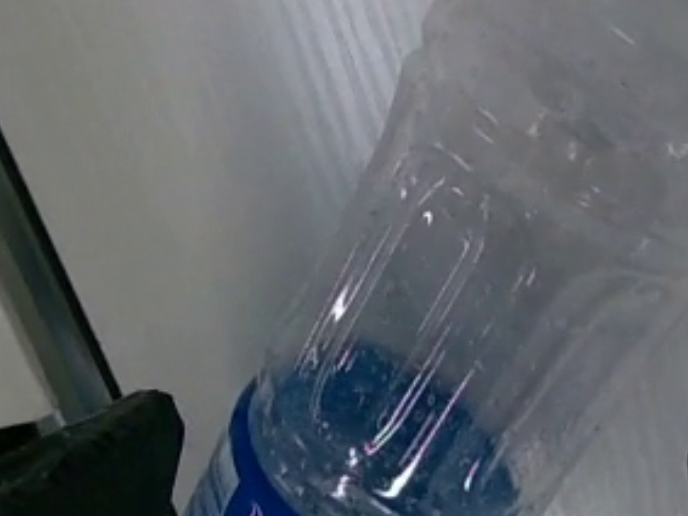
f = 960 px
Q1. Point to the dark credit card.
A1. I can't answer that: there isn't a dark credit card in the photo.

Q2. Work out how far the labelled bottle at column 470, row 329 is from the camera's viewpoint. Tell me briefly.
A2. 8.2 inches from the camera.

